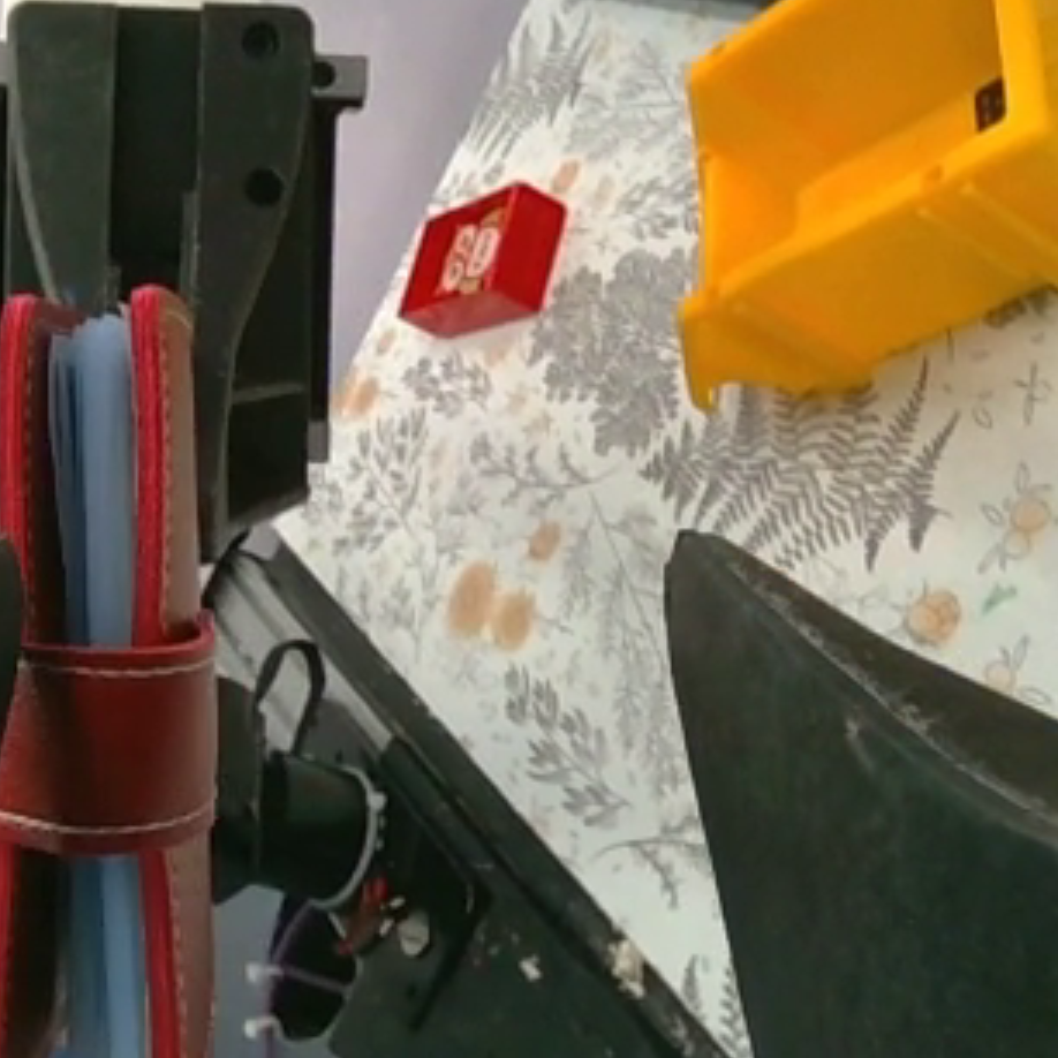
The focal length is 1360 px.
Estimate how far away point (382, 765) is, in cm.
66.5
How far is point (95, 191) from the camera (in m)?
0.253
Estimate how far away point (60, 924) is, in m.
0.159
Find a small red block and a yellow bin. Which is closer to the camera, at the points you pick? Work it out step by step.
Small red block: at (485, 254), depth ≈ 73.0 cm
Yellow bin: at (855, 167), depth ≈ 53.7 cm
Depths: 53.7 < 73.0
Closer to the camera: yellow bin
